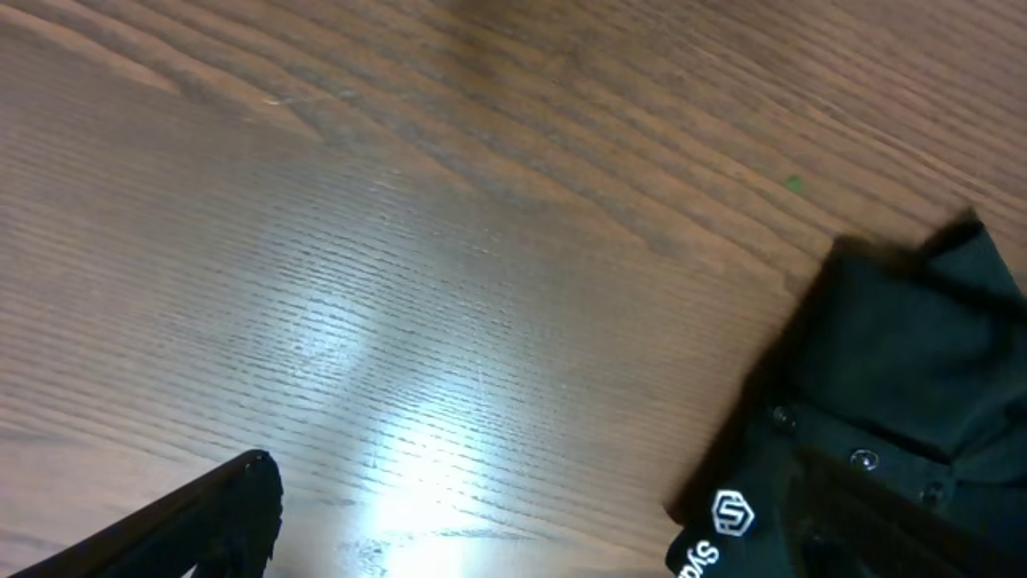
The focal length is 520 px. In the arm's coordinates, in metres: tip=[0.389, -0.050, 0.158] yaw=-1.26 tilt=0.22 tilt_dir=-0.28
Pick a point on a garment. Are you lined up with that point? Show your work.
Garment: pixel (886, 386)
Going straight down, the gripper lands at: (472, 267)
Error right in the image ~ 0.204 m
Error up in the image ~ -0.055 m
Image right, in the arm's axes = (cos(yaw), sin(yaw)) = (cos(-1.26), sin(-1.26)) = (0.306, -0.952)
Image up, in the arm's axes = (-sin(yaw), cos(yaw)) = (0.952, 0.306)
Move = error right * image right + error up * image up = 0.204 * (0.306, -0.952) + (-0.055) * (0.952, 0.306) = (0.010, -0.211) m
Goal = tip + move = (0.389, -0.050) + (0.010, -0.211) = (0.399, -0.261) m
Length of the move = sqrt(0.010**2 + (-0.211)**2) = 0.211 m
Lined up (within 0.02 m)? 0.211 >= 0.02, so no
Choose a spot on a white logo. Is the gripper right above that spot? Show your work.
White logo: pixel (732, 512)
Going straight down, the gripper lands at: (472, 267)
Error right in the image ~ 0.135 m
Error up in the image ~ -0.127 m
Image right, in the arm's axes = (cos(yaw), sin(yaw)) = (cos(-1.26), sin(-1.26)) = (0.306, -0.952)
Image up, in the arm's axes = (-sin(yaw), cos(yaw)) = (0.952, 0.306)
Move = error right * image right + error up * image up = 0.135 * (0.306, -0.952) + (-0.127) * (0.952, 0.306) = (-0.080, -0.167) m
Goal = tip + move = (0.389, -0.050) + (-0.080, -0.167) = (0.309, -0.217) m
Length of the move = sqrt((-0.080)**2 + (-0.167)**2) = 0.185 m
Lined up (within 0.02 m)? 0.185 >= 0.02, so no
